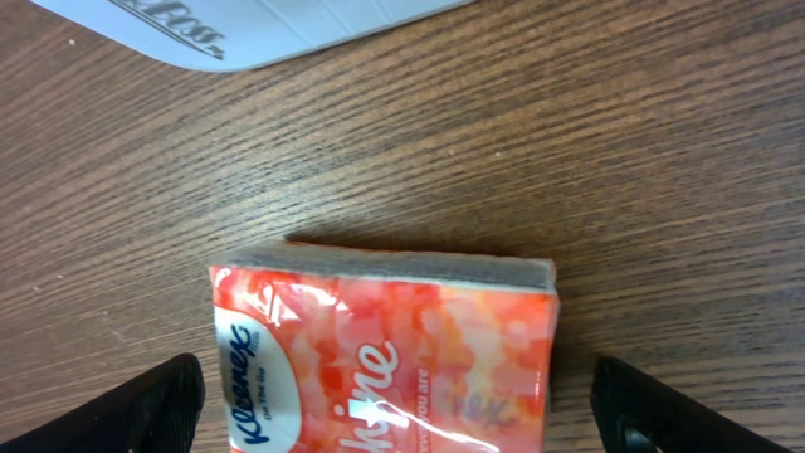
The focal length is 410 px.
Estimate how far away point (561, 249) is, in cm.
9.6
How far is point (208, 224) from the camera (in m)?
0.125
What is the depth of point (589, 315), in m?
0.097
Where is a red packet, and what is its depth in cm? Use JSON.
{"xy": [384, 345], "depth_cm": 8.3}
